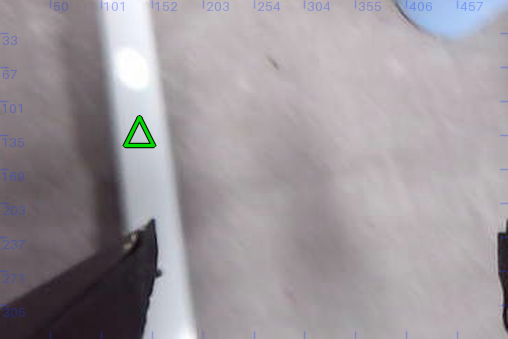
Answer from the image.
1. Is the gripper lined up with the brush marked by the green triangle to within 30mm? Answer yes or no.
No
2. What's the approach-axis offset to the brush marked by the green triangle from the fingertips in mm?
114mm
